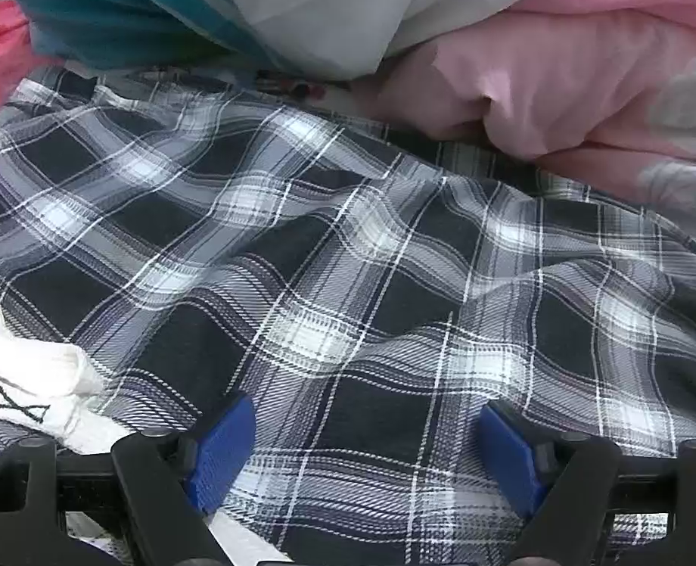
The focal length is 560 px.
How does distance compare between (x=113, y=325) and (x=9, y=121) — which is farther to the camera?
(x=9, y=121)

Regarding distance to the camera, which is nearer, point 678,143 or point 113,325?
point 113,325

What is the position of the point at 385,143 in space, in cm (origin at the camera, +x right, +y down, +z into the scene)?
(1.8, -6.9, 27.5)

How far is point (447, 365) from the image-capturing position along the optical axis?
178mm

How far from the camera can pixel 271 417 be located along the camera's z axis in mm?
156

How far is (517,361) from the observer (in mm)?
185

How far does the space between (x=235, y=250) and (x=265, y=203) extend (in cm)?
3.0

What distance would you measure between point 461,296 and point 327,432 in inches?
3.23

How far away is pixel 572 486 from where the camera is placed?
79 millimetres

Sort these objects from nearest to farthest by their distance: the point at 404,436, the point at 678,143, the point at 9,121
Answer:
the point at 404,436 → the point at 9,121 → the point at 678,143

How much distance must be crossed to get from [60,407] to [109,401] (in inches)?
0.58

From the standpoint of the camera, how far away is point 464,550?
121 mm

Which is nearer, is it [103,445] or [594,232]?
[103,445]

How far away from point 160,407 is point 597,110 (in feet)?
0.835

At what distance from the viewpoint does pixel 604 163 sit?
11.59 inches

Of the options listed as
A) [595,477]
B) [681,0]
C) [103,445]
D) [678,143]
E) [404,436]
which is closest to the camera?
[595,477]

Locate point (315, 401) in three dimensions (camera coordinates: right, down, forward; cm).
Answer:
(-0.9, 3.4, 16.2)

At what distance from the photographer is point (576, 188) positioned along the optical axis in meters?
0.284

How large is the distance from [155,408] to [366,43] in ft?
0.680

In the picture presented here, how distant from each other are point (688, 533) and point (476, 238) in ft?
0.602

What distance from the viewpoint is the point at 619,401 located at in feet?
0.588

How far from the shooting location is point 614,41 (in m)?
0.240

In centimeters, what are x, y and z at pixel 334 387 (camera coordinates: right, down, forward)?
(-0.4, 3.1, 16.7)
